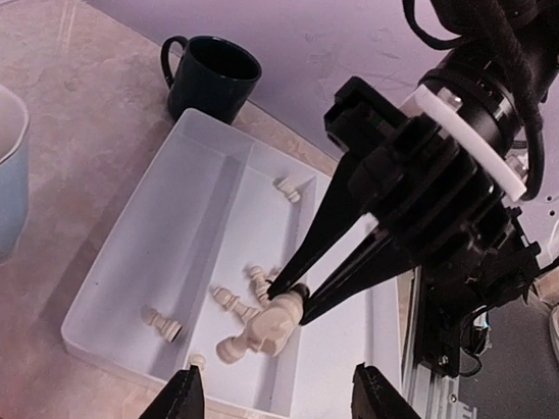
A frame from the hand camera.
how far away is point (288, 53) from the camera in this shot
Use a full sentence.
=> The distance from the camera to point (288, 53) is 51.5 cm.
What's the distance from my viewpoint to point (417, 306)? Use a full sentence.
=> Point (417, 306) has a depth from the camera of 40.6 cm.
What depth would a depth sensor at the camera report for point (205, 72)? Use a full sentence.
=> In this image, the depth of point (205, 72) is roughly 33.6 cm.
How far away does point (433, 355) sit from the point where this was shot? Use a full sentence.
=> Relative to the camera, point (433, 355) sits at a depth of 35.2 cm.
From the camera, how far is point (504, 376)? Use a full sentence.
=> The camera is separated from point (504, 376) by 40.2 cm.
